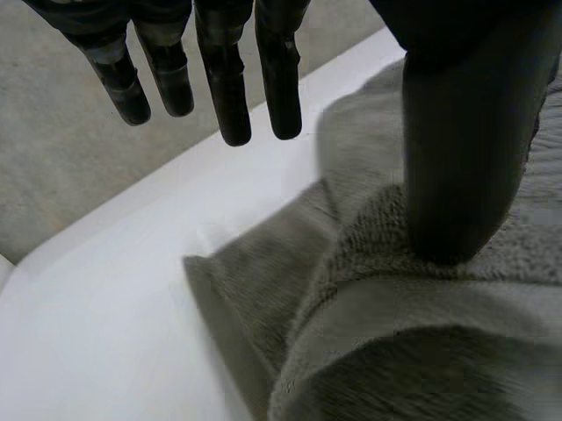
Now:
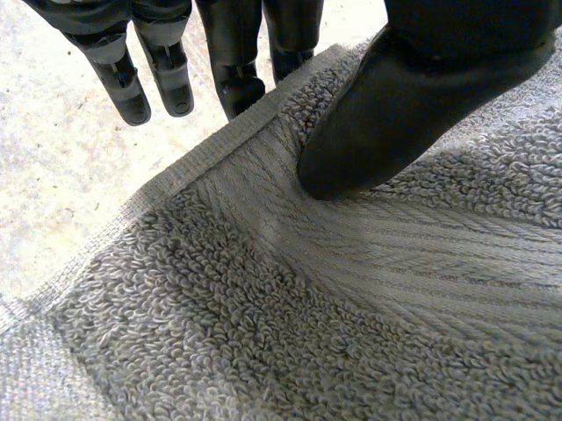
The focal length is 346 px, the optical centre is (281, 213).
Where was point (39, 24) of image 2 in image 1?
out of view
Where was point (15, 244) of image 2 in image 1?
[51, 85]
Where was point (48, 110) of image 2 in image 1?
out of view
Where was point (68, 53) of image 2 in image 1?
out of view
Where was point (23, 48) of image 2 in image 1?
out of view
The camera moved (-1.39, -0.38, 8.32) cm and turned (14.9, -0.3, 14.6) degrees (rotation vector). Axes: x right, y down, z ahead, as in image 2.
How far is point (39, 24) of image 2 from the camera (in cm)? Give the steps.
Match in image 1: out of view, so can't triangulate
Depth ≈ 43.0 cm
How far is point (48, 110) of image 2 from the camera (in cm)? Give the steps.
Match in image 1: out of view, so can't triangulate
Depth ≈ 43.6 cm
